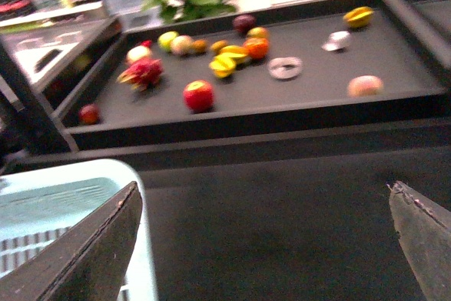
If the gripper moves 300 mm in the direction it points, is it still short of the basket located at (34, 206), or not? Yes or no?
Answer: No
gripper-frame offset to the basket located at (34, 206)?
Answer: Left by 228 mm, down by 180 mm, forward by 164 mm
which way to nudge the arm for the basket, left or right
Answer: Left
